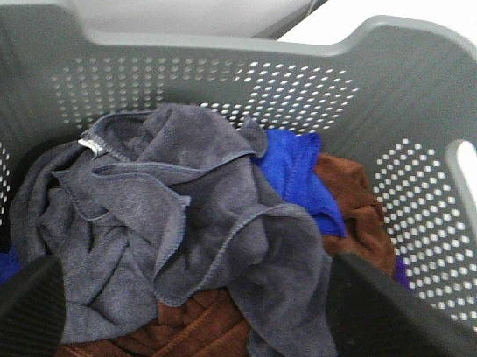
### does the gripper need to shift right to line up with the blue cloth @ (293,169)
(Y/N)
Y

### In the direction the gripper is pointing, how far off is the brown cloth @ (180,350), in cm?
That'd be 14 centimetres.

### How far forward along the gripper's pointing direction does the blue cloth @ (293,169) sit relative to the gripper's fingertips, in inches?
10 inches along the approach axis.

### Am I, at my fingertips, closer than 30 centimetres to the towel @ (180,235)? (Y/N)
Y

